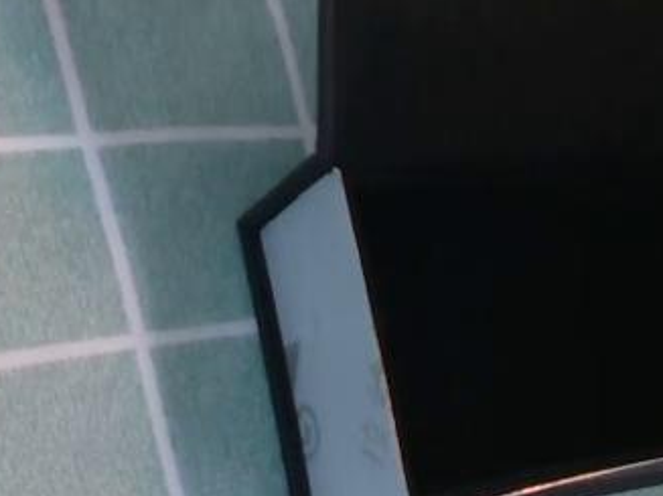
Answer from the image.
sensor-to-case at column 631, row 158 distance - 25.3 cm
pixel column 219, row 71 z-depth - 26.2 cm
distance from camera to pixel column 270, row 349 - 24.1 cm
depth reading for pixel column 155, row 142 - 24.9 cm
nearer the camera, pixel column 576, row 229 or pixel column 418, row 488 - Pixel column 418, row 488
